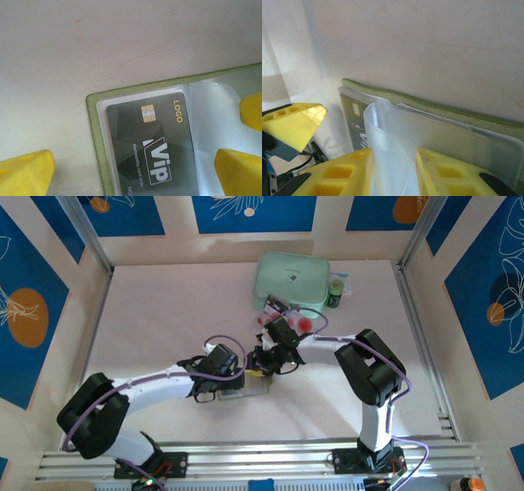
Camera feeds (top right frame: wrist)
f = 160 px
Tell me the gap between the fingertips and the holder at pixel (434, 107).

3.6 cm

